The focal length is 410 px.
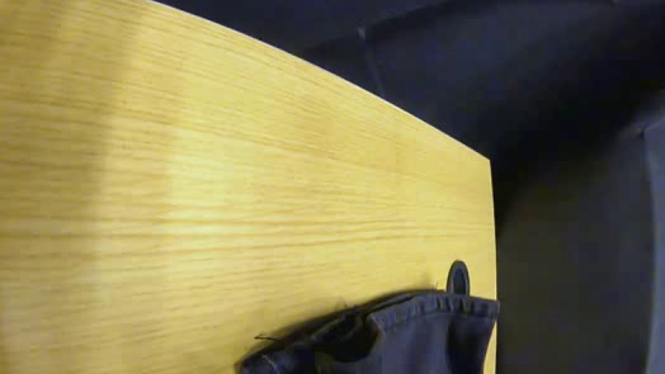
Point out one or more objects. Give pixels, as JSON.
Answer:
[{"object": "cuffs", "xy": [369, 372]}]

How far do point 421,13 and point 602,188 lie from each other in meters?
0.318

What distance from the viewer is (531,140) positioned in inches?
16.70

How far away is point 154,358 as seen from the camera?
0.113 metres

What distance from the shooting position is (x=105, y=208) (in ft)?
0.369

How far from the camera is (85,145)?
10.9cm

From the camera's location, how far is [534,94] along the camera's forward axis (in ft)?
1.399

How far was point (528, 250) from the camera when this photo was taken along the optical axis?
15.81 inches

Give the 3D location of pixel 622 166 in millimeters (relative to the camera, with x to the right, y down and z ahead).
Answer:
(293, -35, 339)

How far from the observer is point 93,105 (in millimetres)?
112

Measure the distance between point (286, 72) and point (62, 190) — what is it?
0.122 meters

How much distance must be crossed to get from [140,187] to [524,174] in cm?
41.0

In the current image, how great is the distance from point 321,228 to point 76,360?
0.419 ft

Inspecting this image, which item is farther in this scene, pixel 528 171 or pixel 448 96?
pixel 448 96

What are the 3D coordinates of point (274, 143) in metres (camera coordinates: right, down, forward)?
(-0.026, -0.022, 0.177)

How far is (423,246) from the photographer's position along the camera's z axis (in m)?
0.278

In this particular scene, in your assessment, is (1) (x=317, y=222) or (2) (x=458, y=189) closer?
(1) (x=317, y=222)

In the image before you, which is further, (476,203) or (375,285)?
(476,203)
